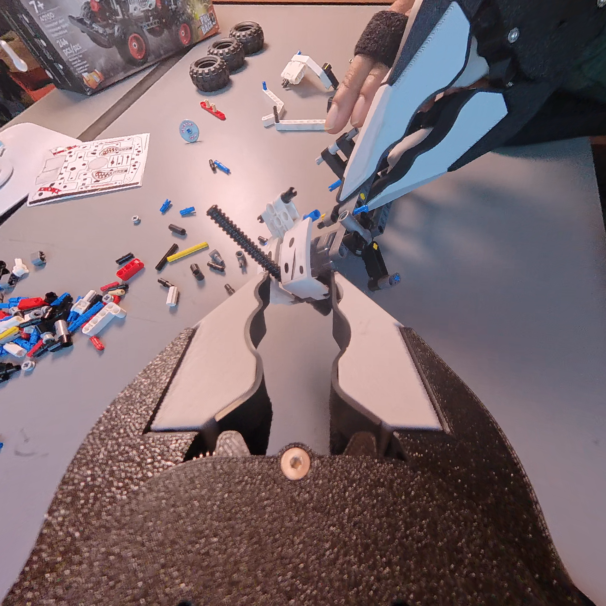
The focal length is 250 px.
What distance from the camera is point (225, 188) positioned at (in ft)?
0.925

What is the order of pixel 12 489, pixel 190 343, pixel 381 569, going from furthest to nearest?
pixel 12 489
pixel 190 343
pixel 381 569

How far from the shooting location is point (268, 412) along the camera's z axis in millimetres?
173

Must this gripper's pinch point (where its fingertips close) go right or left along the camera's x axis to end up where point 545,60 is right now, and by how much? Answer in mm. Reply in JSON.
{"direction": "right", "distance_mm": 128}

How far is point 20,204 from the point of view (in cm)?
29.9

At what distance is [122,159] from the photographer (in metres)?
0.319

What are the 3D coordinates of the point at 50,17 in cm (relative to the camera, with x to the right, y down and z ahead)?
(-33.1, -37.6, 33.4)

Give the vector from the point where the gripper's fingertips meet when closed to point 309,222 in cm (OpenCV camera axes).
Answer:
(0.3, -2.6, -2.4)

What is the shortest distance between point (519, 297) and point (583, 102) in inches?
9.39

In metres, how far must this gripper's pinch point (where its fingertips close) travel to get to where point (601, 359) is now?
0.209

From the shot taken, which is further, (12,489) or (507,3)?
(12,489)

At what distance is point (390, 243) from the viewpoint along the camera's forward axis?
0.230m

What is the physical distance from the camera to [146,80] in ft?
1.355

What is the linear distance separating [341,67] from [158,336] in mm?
447

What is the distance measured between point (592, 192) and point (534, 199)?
0.172 feet

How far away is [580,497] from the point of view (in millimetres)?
142

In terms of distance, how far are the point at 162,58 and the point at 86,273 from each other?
439mm

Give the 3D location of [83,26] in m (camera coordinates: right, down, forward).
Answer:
(-0.308, -0.387, 0.356)

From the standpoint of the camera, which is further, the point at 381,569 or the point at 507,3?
the point at 507,3

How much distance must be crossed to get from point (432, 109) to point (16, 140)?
532 mm

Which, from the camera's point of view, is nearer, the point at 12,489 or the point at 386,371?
the point at 386,371

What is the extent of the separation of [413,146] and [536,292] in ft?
0.483

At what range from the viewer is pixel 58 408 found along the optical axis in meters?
0.189

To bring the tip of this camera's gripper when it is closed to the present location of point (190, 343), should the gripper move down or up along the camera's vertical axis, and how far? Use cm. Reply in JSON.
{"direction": "down", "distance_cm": 2.8}

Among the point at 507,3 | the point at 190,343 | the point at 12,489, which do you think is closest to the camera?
the point at 190,343

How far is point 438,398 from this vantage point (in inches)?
2.75

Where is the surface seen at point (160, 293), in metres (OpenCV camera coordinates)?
(-0.128, -0.009, 0.227)
